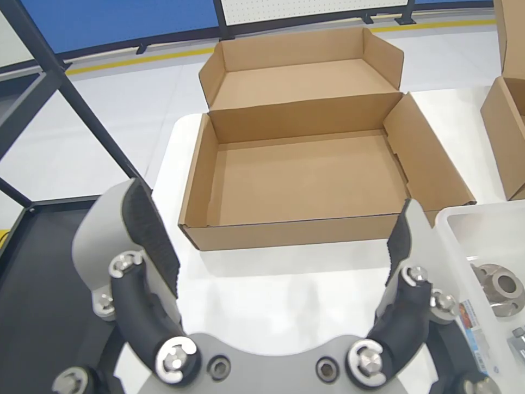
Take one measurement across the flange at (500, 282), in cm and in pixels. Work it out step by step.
Real size: about 5.5 cm
Opposite edges: (491, 263), (515, 313)
Apparent size = sqrt((515 - 491)^2 + (313 - 263)^2) = 55 px
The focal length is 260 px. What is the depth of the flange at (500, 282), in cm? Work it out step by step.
Distance from the camera = focal length * real size / apparent size = 260 * 5.5 / 55 = 26.0 cm
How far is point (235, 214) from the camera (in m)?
0.37
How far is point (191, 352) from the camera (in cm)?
6.3
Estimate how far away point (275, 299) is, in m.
0.29
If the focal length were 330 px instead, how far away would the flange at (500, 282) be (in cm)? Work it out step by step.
Distance from the camera = focal length * real size / apparent size = 330 * 5.5 / 55 = 33.0 cm
